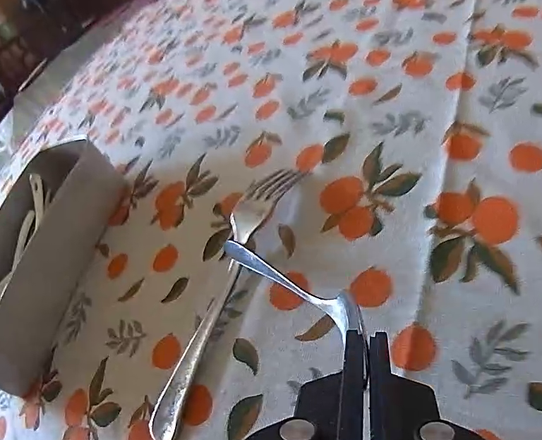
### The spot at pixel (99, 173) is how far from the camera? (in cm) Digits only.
33

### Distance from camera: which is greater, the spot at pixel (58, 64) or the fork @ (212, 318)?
spot at pixel (58, 64)

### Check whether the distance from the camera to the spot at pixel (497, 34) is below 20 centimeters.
No

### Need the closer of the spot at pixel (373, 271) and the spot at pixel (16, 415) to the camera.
spot at pixel (373, 271)

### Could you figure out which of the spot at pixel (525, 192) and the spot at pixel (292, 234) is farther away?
spot at pixel (292, 234)

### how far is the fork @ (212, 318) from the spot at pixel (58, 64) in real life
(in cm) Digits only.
99

